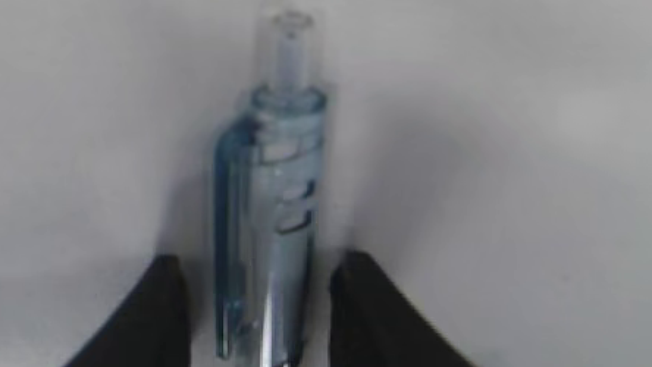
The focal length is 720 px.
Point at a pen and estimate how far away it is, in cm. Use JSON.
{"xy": [267, 153], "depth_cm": 10.1}
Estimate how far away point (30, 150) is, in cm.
10.8
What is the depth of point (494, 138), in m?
0.111
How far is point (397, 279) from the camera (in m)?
0.122
